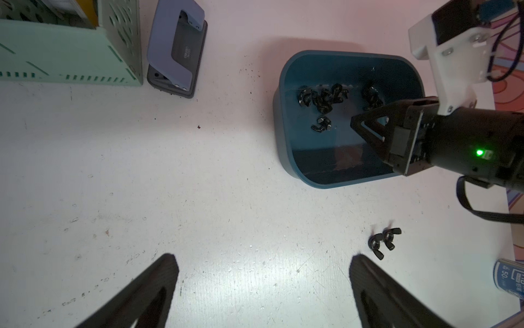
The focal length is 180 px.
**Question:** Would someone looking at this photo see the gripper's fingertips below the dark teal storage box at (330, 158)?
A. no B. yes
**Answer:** B

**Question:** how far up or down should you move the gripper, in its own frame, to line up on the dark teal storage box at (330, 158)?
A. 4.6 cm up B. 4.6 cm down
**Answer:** B

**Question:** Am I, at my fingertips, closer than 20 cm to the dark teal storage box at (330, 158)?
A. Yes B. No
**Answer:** B

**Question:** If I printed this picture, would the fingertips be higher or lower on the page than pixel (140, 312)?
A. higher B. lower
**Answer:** A

